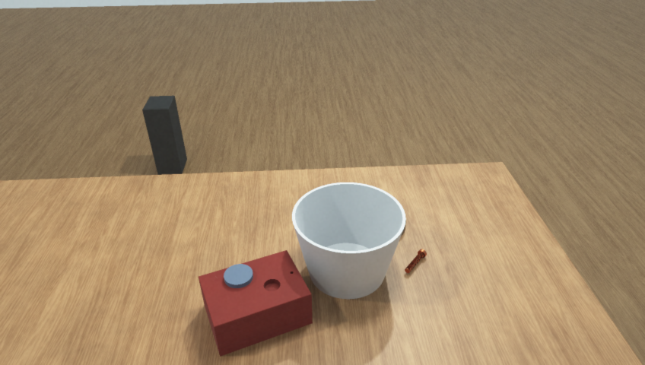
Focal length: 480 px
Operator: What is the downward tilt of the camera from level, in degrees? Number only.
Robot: 34
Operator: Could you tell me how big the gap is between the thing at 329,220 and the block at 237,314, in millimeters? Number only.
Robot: 16
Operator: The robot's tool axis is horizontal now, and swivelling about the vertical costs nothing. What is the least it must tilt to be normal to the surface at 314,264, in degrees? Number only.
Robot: 12
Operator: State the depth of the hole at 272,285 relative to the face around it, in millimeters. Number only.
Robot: 8
